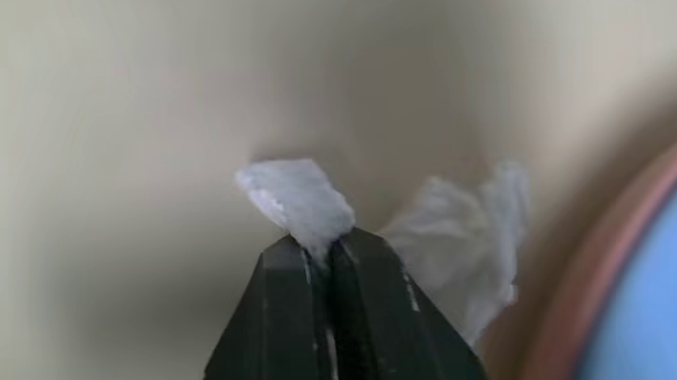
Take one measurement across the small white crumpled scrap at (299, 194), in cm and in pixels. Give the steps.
Actual size ~ 1.4 cm
Edges: (272, 222), (323, 171)
Size in pixels = sqrt((323 - 272)**2 + (222 - 171)**2) = 72 px
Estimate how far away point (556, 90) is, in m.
0.120
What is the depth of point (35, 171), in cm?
9.2
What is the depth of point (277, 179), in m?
0.098
